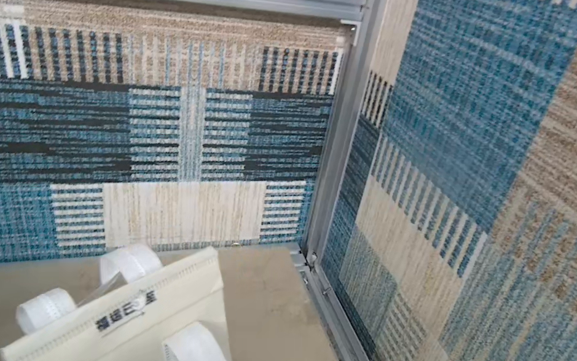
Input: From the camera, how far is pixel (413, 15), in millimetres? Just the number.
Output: 509
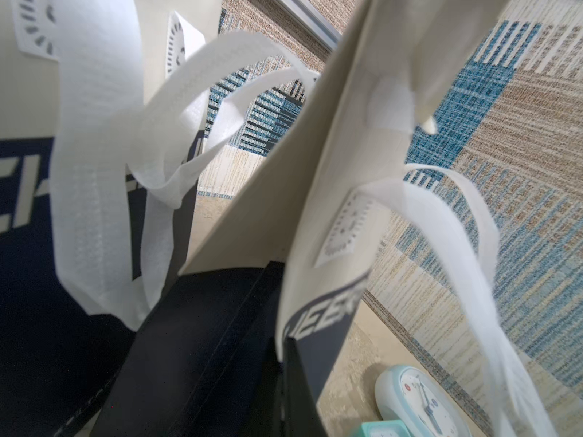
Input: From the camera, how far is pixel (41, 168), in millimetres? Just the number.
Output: 72
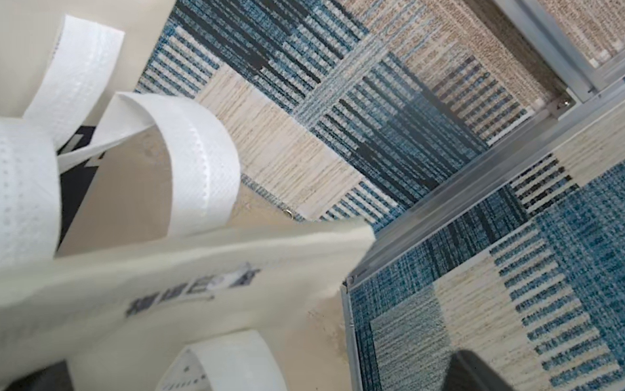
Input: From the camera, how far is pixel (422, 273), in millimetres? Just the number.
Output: 663
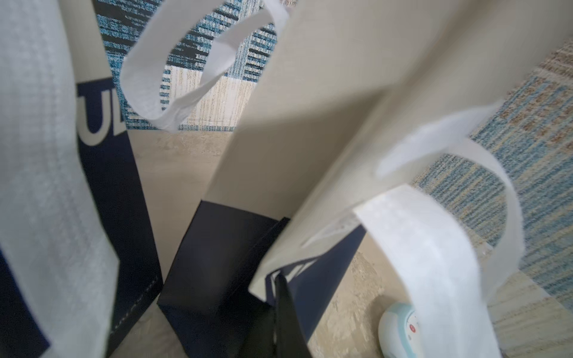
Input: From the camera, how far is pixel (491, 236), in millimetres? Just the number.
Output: 341
